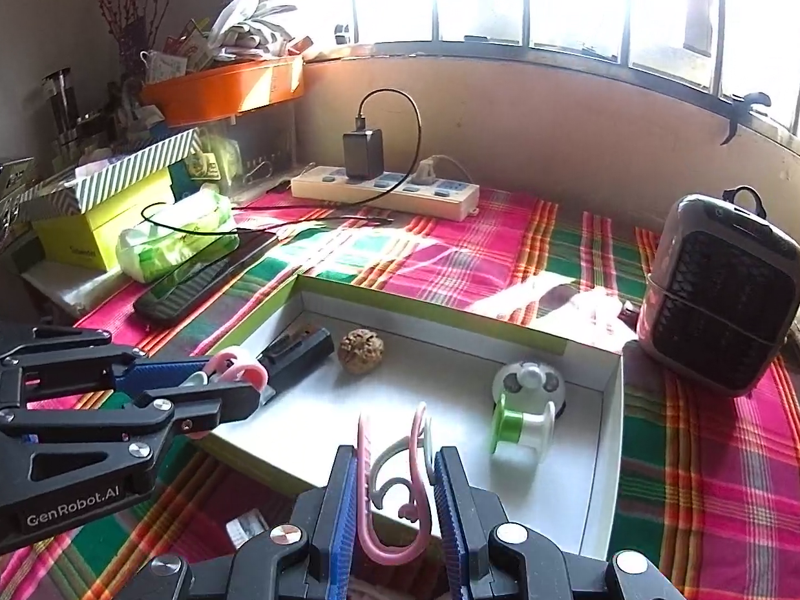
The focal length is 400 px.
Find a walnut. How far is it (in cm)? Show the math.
Position in the image: (361, 348)
Opposite edges: (342, 365), (379, 337)
Span in pixels = sqrt((379 - 342)^2 + (365 - 337)^2) = 46 px
True span ≈ 2.9 cm
Distance = focal length * true span / span in pixels = 400 * 2.9 / 46 = 25.2 cm
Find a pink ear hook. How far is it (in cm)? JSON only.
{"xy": [364, 535], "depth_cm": 10.5}
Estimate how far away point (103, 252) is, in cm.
39.4
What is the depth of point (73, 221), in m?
0.369
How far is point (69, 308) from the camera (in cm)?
36.9
